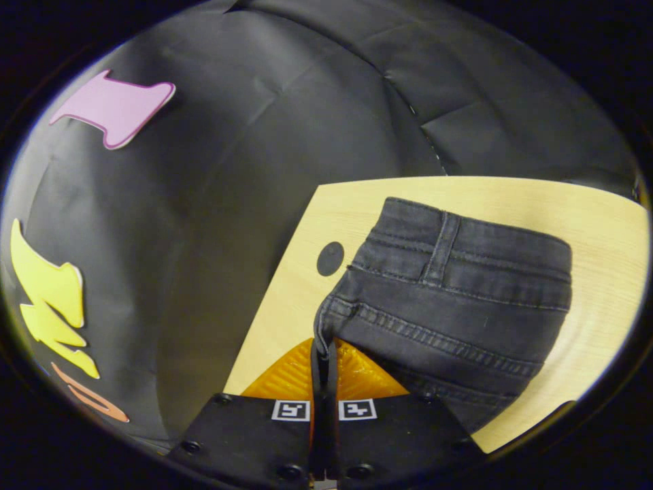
Camera-to-surface at column 189, row 145 range? Give it in cm. Format: JSON
Answer:
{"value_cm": 27.0}
Depth ordering question: the surface at column 346, row 227 in front of the surface at column 358, row 151 relative to the camera? Format: JSON
Answer:
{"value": true}
How much larger is the depth of the surface at column 269, row 323 than that of the surface at column 208, row 176? Give it in cm. Format: JSON
Answer:
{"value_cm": 5.1}
Distance between the surface at column 346, row 227 and the surface at column 189, row 145 please
Give it in cm. Format: JSON
Answer:
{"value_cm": 29.7}
